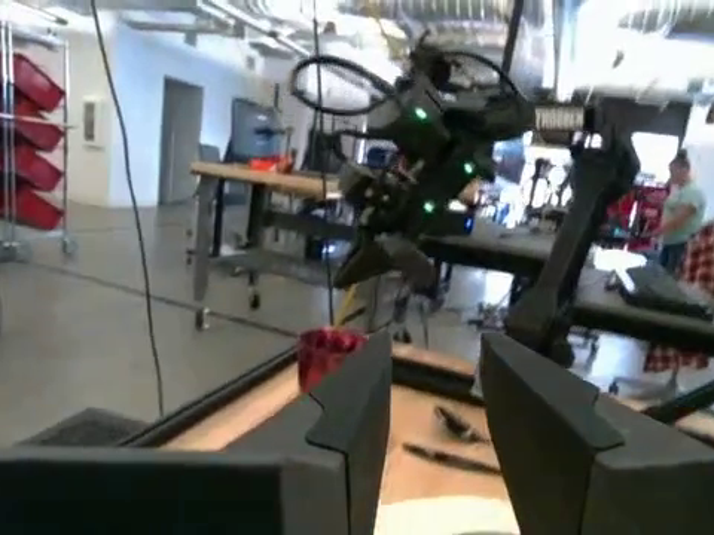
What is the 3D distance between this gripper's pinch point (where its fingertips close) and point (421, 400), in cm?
59.3

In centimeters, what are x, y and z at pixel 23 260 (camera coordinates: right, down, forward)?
(-269.6, -5.2, 410.9)

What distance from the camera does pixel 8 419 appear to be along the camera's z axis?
2.05m

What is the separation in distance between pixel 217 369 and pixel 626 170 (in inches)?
95.45

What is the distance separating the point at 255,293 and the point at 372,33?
2.59m

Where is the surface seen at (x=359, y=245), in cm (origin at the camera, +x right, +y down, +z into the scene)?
(0.4, -2.4, 53.3)

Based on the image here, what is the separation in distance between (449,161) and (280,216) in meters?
3.02

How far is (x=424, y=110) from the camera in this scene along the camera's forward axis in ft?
1.49

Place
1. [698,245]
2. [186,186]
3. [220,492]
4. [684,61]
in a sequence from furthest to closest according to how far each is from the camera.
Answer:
[186,186] → [684,61] → [698,245] → [220,492]

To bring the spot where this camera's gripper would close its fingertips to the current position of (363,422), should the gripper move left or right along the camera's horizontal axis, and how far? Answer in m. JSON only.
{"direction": "left", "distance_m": 0.018}

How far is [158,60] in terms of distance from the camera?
5.17m

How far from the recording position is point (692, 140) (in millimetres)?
3935

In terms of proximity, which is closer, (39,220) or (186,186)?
(39,220)

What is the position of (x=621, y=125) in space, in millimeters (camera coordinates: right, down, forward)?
(349, -188, 610)

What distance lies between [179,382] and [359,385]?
8.580ft

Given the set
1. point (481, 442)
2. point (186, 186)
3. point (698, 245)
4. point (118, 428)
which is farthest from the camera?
point (186, 186)

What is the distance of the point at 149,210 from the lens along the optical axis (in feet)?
18.00

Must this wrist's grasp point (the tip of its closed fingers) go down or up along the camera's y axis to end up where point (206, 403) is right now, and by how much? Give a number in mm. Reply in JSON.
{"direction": "down", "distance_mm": 141}

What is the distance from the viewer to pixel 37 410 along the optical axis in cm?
212.8

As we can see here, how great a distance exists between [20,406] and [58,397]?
139 millimetres

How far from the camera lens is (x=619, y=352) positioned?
117.37 inches

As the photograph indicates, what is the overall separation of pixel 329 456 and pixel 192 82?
5812mm

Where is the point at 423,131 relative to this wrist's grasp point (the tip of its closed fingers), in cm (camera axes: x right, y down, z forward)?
(4.5, -15.2, 35.6)

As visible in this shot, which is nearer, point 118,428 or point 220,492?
point 220,492

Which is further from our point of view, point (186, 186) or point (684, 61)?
point (186, 186)

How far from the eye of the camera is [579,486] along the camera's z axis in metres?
0.06

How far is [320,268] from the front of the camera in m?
3.41
